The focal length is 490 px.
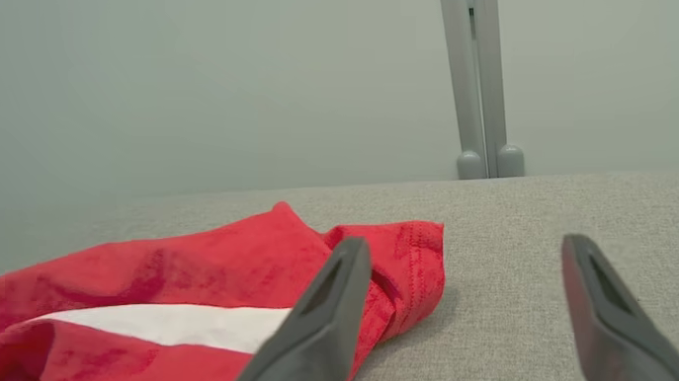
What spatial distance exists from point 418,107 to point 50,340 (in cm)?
53.9

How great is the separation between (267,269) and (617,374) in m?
0.206

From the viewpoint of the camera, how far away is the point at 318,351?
0.083m

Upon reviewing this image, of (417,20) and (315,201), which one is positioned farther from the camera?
(417,20)

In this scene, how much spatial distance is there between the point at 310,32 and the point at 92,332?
52.6cm

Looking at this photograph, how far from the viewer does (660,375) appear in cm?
6.4

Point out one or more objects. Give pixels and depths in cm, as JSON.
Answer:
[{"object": "post", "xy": [472, 8], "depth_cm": 62.0}, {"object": "red shorts", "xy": [142, 282], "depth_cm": 27.3}]

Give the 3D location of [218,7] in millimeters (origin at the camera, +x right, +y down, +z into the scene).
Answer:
(-158, -246, 711)

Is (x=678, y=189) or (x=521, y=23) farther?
(x=521, y=23)

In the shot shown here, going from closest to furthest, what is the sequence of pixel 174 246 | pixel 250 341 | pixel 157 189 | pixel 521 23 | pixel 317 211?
pixel 250 341, pixel 174 246, pixel 317 211, pixel 521 23, pixel 157 189

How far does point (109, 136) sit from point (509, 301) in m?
0.772

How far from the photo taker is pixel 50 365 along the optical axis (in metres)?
0.258

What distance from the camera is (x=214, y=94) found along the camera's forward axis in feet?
2.553

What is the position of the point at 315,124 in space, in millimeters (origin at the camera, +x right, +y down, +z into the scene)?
(-33, -98, 758)

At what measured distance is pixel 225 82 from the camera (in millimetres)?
764

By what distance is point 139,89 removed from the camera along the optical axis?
2.648 ft

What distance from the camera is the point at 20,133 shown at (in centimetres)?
90.7

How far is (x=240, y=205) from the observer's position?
0.461m
